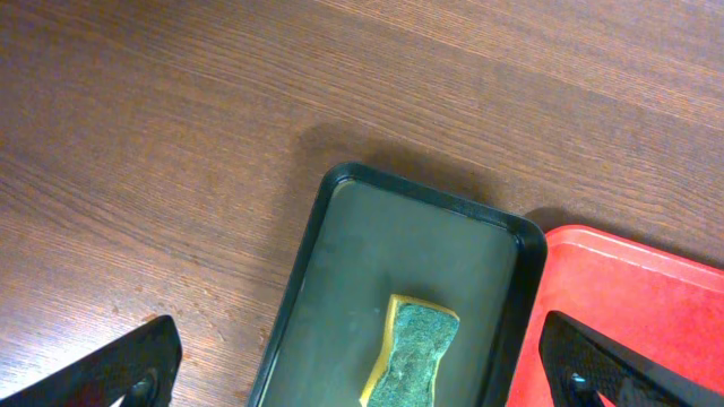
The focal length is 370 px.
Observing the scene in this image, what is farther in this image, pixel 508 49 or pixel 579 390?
pixel 508 49

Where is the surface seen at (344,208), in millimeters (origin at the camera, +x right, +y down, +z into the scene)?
(-17, 4, 326)

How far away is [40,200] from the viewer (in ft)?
1.049

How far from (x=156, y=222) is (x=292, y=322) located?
14.9 centimetres

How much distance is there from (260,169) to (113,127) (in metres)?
0.140

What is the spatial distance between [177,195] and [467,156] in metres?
0.266

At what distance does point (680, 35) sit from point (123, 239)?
22.43 inches

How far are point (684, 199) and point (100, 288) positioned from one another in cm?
53.9

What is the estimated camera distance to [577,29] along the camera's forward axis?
364 millimetres

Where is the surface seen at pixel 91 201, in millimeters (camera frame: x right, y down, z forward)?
(-241, -2, 322)

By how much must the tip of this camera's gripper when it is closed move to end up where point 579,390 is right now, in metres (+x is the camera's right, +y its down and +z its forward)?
(0.050, 0.008, -0.013)

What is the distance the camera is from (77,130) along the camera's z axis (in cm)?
33.0

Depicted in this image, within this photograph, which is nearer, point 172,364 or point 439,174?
point 172,364

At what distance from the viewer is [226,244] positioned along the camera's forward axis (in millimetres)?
322

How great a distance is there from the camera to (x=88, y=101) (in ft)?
1.095

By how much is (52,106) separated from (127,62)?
0.077m

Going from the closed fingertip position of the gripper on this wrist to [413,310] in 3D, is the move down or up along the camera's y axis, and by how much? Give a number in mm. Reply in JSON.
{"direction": "down", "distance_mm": 51}

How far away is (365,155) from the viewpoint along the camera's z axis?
1.108ft

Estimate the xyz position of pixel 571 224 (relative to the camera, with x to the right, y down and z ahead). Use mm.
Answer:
(193, 19, 338)

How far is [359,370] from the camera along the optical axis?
1.018ft

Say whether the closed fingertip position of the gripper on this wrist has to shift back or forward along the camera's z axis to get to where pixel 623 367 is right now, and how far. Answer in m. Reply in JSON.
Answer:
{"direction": "back", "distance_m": 0.029}

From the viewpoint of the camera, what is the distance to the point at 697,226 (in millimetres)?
343

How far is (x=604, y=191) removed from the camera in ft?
1.126

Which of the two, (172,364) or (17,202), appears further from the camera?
(17,202)

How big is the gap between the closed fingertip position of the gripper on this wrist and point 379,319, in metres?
0.231
